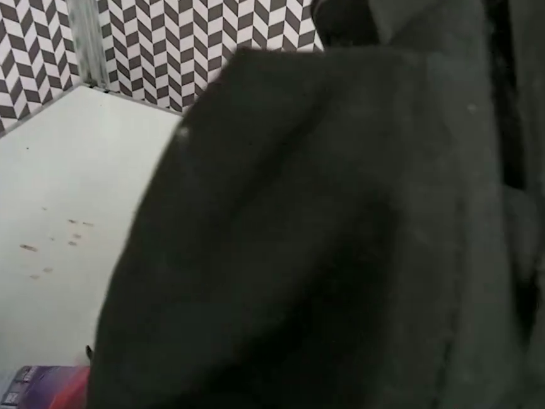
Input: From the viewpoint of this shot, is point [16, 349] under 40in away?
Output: yes
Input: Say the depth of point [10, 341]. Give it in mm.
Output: About 431mm from the camera.
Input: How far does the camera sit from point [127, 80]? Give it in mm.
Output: Roughly 792mm.
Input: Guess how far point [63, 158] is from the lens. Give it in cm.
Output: 63.1cm or so.
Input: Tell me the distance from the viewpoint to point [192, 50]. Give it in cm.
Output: Approximately 71.6cm.
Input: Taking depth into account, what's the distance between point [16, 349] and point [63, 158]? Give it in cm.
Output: About 28.6cm.
